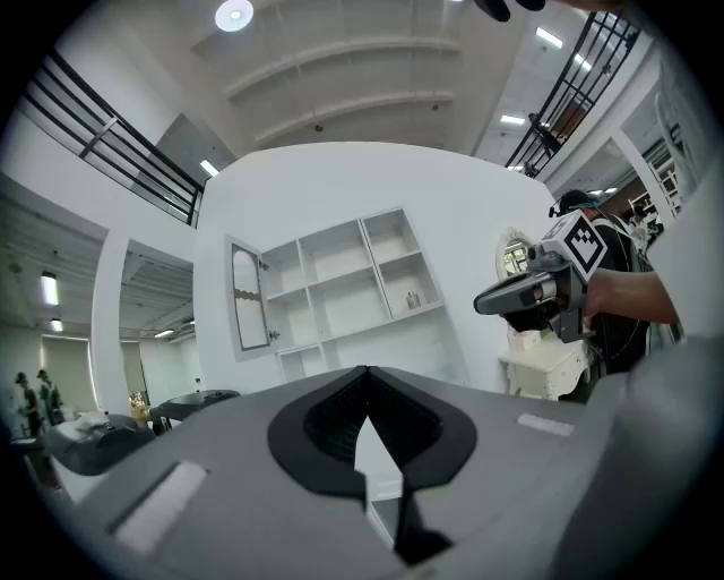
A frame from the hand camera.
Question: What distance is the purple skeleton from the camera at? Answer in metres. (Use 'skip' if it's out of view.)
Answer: skip

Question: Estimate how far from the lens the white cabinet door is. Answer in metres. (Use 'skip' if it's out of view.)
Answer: ~0.799 meters

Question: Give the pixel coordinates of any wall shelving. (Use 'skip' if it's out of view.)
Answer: (363, 283)

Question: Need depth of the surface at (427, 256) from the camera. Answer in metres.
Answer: ~0.903 meters

